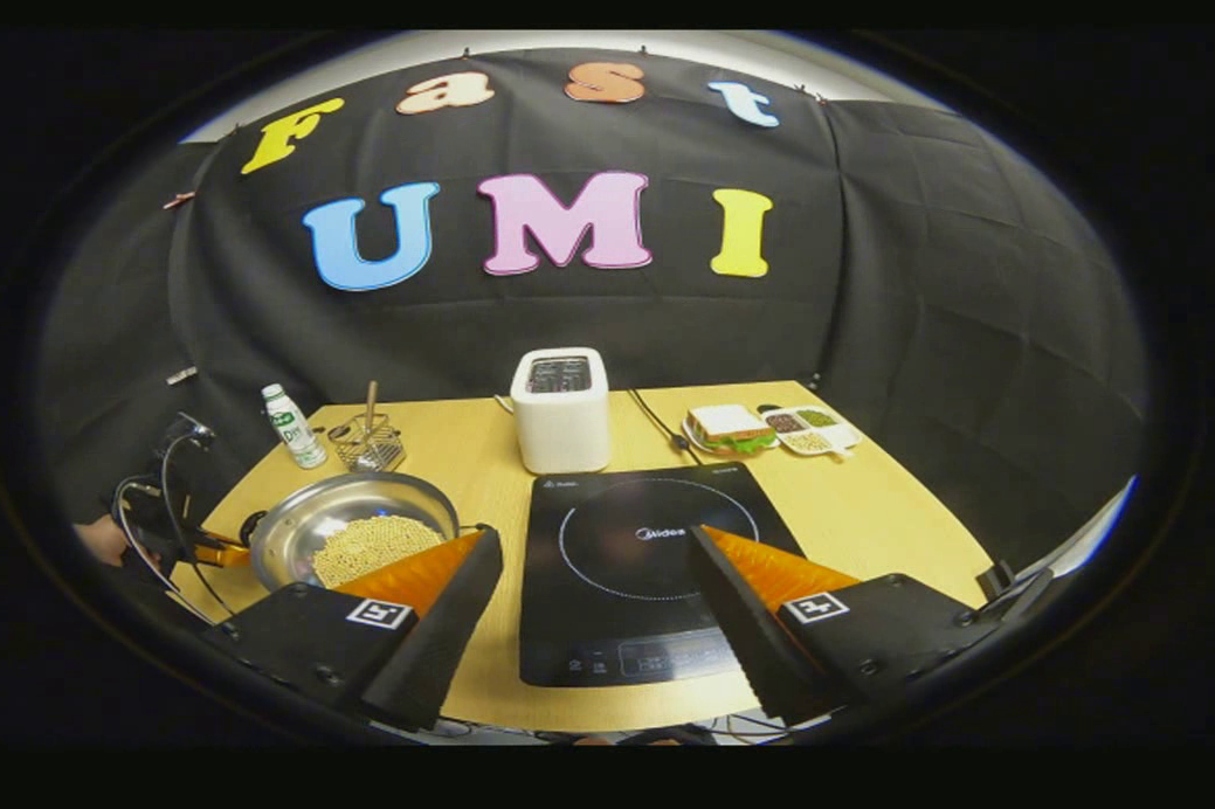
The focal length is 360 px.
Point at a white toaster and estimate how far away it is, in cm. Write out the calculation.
Pixel: (559, 386)
Opposite edges: (513, 413), (607, 408)
Size in the image = sqrt((607 - 513)^2 + (413 - 408)^2) = 94 px
Actual size: about 11.9 cm
Distance = focal length * actual size / size in the image = 360 * 11.9 / 94 = 45.6 cm
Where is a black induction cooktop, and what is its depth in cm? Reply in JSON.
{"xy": [616, 620], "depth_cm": 24.8}
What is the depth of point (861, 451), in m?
0.49
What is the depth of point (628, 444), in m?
0.58
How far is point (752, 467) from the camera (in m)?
0.49
